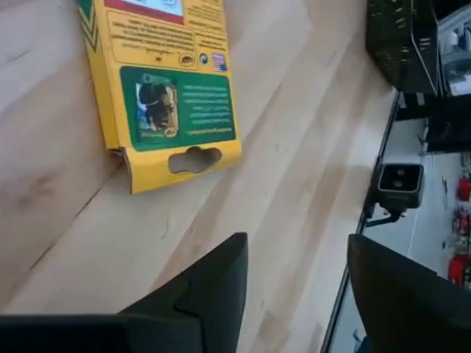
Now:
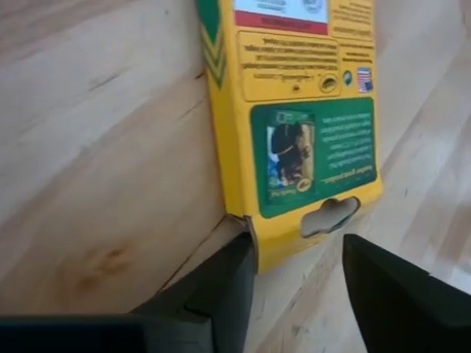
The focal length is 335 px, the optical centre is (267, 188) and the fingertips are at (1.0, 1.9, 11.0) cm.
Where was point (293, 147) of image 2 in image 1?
[159, 102]
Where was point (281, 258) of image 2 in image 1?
[156, 185]
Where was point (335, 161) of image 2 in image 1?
[197, 119]
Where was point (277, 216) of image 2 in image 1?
[148, 151]
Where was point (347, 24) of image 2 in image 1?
[200, 19]
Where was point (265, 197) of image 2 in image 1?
[136, 135]
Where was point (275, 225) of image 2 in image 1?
[146, 158]
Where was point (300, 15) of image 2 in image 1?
[159, 7]
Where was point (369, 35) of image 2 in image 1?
[220, 30]
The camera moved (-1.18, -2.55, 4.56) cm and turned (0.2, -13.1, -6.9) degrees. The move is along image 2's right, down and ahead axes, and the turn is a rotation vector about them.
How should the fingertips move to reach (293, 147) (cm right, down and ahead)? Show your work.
Same point in image 1: (159, 102)
Lens distortion: small
With the camera's turn undone = (159, 102) rotated by (-0.2, 13.1, 6.9) degrees = (249, 99)
Parallax in y = 99 - 147 = -48 px
Pixels from centre = 99 - 188 = -89 px
Depth = (focal length * move down - pixels from centre * move ahead) / parallax = (335 * (-2.55) - (-89) * 4.56) / (-48) = (-854.25 - (-405.84)) / (-48) = -448.41 / (-48) = 9.3 cm
Right of the camera = (x - centre x) * depth / focal length = (293 - 267) * 9.3 / 335 = 0.7 cm
Down from the camera = (y - centre y) * depth / focal length = (147 - 188) * 9.3 / 335 = -1.1 cm
Offset = (right, down, depth) - fingertips = (0.7, -1.1, 9.3) - (1.0, 1.9, 11.0) = (-0.3, -3.0, -1.7) cm
Between the fingers? no
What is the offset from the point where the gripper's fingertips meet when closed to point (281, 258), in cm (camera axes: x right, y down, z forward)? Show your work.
Same point in image 1: (156, 185)
Lens distortion: small
With the camera's turn undone = (156, 185) rotated by (-0.2, 13.1, 6.9) degrees = (237, 178)
Parallax in y = 178 - 258 = -80 px
Pixels from centre = 178 - 188 = -10 px
Depth = (focal length * move down - pixels from centre * move ahead) / parallax = (335 * (-2.55) - (-10) * 4.56) / (-80) = (-854.25 - (-45.6)) / (-80) = -808.65 / (-80) = 10.1 cm
Right of the camera = (x - centre x) * depth / focal length = (281 - 267) * 10.1 / 335 = 0.4 cm
Down from the camera = (y - centre y) * depth / focal length = (258 - 188) * 10.1 / 335 = 2.1 cm
Offset = (right, down, depth) - fingertips = (0.4, 2.1, 10.1) - (1.0, 1.9, 11.0) = (-0.6, 0.2, -0.9) cm
Between the fingers? yes
